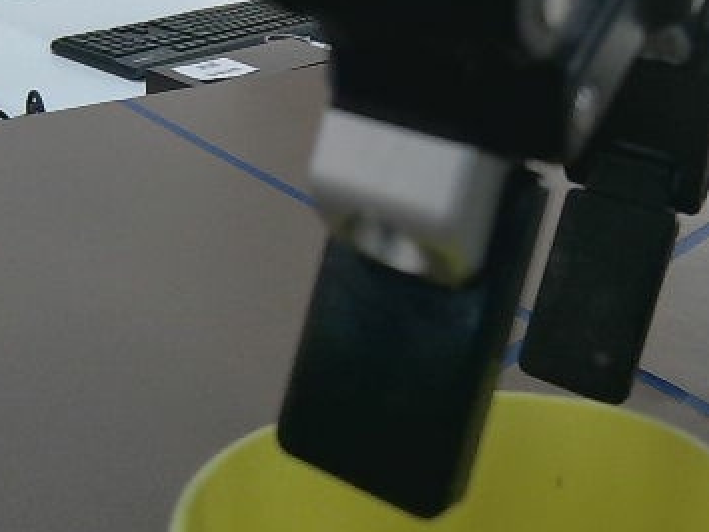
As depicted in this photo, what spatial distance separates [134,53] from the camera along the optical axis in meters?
1.086

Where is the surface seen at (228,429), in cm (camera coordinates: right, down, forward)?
(-5.2, 6.8, 39.8)

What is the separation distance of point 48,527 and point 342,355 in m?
0.279

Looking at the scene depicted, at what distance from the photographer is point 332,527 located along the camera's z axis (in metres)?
0.148

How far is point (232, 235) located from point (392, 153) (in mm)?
471

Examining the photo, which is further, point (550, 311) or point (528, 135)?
point (550, 311)

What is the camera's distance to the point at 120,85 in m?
1.029

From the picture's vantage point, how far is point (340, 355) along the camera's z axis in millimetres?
96

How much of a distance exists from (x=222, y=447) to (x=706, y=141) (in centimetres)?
27.0

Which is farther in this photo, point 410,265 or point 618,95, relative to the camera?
point 618,95

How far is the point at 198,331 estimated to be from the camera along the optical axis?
18.05 inches

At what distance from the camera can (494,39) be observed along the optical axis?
0.071 meters

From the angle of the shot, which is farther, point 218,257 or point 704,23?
point 218,257

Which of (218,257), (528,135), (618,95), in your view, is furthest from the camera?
(218,257)

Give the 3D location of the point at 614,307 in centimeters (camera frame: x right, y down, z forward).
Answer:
(5.0, 0.8, 17.8)

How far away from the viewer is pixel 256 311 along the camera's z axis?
1.577 ft

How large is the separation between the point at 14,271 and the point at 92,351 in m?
0.083

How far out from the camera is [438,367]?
0.301ft

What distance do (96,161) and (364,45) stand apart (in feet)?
1.838

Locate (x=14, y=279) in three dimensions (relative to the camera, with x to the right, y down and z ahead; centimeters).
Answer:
(-17.2, 0.6, 48.0)

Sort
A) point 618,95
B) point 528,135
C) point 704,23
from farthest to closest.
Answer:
1. point 618,95
2. point 704,23
3. point 528,135

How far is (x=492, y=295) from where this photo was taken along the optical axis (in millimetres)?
90
